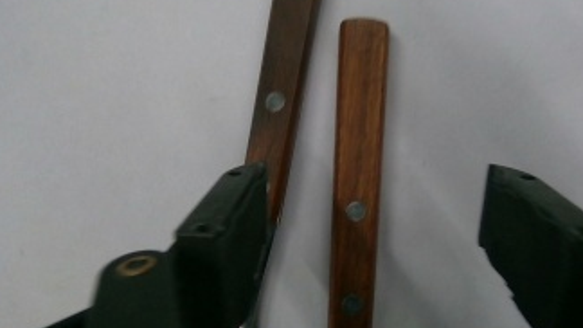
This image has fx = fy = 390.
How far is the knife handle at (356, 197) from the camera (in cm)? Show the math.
Physical size ≈ 1.4 cm
Opposite edges: (332, 196), (379, 198)
Size in pixels = √((379 - 332)² + (198 - 196)²) = 47 px
Depth = focal length · physical size / size in pixels = 390 · 1.4 / 47 = 11.6 cm
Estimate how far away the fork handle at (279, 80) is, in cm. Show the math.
Physical size ≈ 1.3 cm
Opposite edges: (260, 77), (301, 84)
Size in pixels = √((301 - 260)² + (84 - 77)²) = 42 px
Depth = focal length · physical size / size in pixels = 390 · 1.3 / 42 = 12.1 cm
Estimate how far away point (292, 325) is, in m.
0.121
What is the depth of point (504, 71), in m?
0.131
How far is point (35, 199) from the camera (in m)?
0.128
